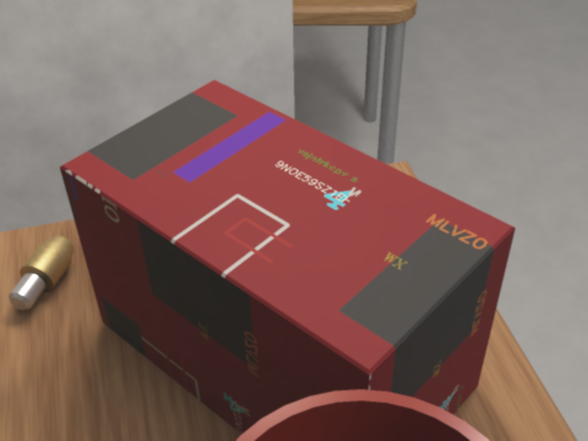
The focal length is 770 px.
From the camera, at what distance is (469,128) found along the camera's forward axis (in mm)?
1653

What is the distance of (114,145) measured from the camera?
0.261 m

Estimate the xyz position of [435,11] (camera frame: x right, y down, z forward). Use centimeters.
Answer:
(37.7, -55.9, 205.6)

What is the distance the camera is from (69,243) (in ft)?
1.070

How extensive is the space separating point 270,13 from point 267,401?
43.7cm

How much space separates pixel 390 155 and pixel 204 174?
40.73 inches

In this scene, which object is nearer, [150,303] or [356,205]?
[356,205]

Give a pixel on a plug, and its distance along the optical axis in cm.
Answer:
[41, 271], 31.0 cm

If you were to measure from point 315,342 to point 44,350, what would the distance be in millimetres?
143

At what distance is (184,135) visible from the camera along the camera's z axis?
265mm

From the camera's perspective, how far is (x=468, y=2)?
6.866 feet

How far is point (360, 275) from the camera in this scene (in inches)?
8.41

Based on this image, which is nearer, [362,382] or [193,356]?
[362,382]

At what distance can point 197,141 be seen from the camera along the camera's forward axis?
262 millimetres

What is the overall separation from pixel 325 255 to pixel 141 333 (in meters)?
0.096

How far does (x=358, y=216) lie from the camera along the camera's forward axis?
23.2 cm

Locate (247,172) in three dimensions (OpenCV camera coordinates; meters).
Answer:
(-0.015, -0.016, 0.249)

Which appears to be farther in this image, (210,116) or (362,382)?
(210,116)
